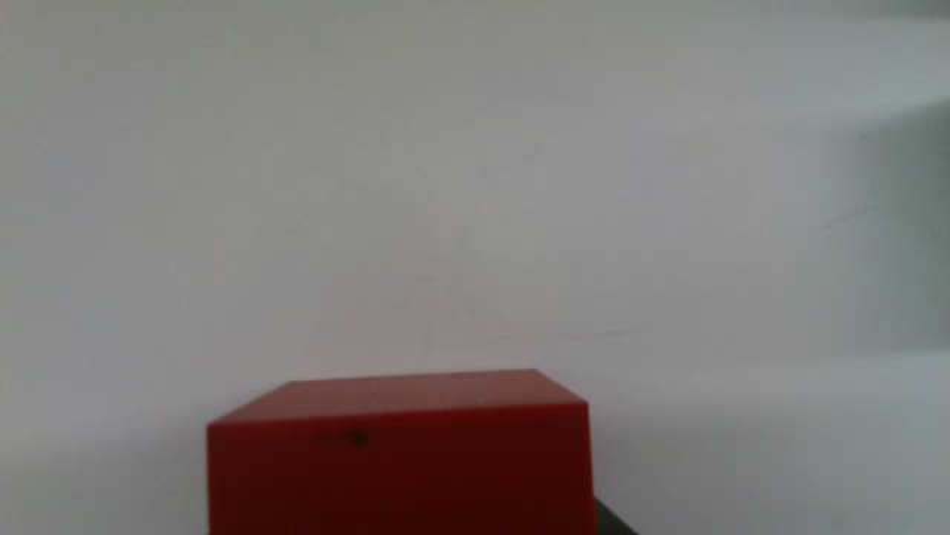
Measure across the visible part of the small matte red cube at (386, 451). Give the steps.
True size: about 4.8 cm
Opposite edges: (207, 451), (590, 451)
Apparent size = 590 - 207 = 383 px
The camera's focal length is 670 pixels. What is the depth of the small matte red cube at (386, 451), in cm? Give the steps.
Depth = focal length * true size / apparent size = 670 * 4.8 / 383 = 8.4 cm
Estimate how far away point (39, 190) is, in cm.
12.0
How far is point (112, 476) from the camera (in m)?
0.126
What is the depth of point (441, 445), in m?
0.085
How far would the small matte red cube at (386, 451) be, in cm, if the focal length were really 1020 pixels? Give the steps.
Depth = focal length * true size / apparent size = 1020 * 4.8 / 383 = 12.8 cm
